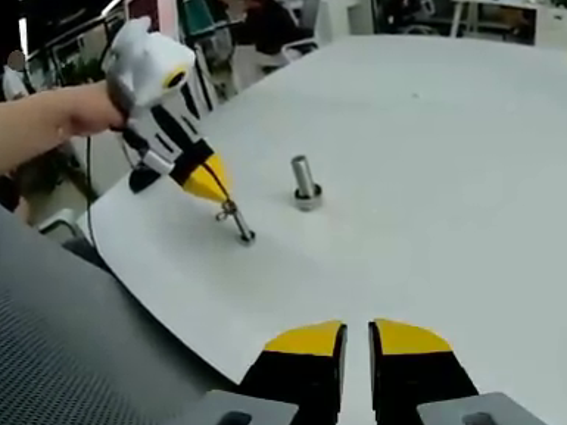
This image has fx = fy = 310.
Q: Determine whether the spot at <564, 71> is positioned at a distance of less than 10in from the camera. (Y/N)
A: N.
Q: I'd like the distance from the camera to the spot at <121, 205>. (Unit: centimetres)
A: 54.6cm.
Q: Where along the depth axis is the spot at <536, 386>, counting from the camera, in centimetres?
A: 15.5cm.
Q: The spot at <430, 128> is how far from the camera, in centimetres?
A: 45.6cm.
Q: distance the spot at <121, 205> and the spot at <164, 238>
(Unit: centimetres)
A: 18.8cm.
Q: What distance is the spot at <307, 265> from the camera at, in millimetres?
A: 328mm.
